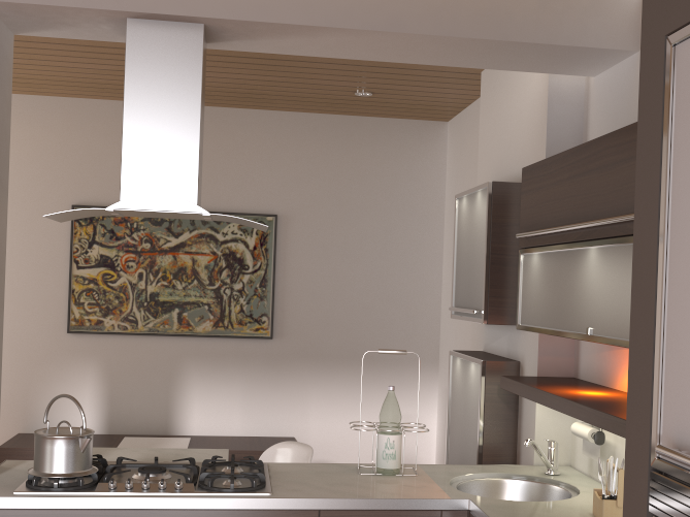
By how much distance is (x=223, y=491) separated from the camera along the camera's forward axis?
2.92 meters

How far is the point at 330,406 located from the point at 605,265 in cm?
359

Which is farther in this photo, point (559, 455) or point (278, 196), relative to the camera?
point (278, 196)

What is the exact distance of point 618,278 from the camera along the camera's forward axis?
2477 mm

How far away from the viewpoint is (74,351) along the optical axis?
18.9 feet

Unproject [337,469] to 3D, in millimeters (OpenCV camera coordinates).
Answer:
(-27, 784, 3383)

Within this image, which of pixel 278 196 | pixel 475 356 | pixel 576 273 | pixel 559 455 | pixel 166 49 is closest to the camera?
pixel 576 273

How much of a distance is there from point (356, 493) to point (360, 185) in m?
3.26

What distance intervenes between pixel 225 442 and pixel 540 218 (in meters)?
3.10

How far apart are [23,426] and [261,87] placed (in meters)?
2.57

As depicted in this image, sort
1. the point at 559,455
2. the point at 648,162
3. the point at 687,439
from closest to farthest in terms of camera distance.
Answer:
the point at 687,439 → the point at 648,162 → the point at 559,455

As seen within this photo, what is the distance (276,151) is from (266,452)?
227 cm

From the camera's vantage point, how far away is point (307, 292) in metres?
5.93

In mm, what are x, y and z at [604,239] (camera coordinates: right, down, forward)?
(734, -52, 2567)

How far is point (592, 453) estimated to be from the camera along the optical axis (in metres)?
3.25

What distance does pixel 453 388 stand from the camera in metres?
4.30

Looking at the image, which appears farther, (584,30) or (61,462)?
(584,30)

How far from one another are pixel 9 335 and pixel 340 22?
3.61 m

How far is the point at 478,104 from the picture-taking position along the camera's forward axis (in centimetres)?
531

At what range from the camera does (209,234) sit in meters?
5.86

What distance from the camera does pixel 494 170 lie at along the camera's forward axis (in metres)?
4.34

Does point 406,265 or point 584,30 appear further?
point 406,265

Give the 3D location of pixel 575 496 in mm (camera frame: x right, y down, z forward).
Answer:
(776, 803, 3039)
